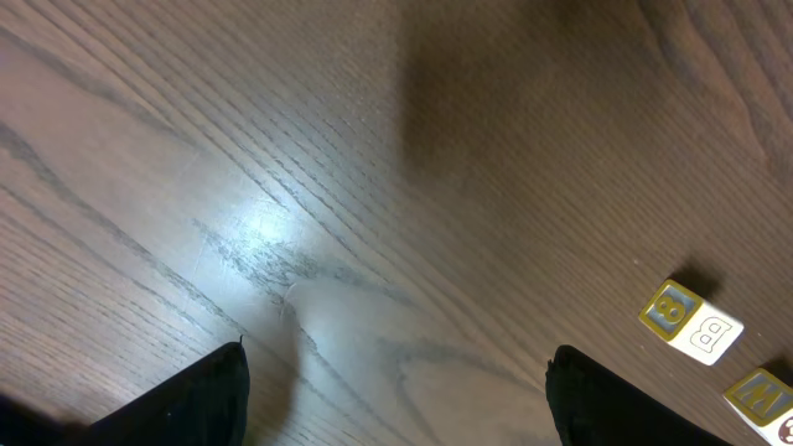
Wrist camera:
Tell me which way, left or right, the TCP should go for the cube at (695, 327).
right
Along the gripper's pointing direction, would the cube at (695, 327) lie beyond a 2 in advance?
yep
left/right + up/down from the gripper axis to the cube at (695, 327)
6.2 in to the right and 2.7 in down
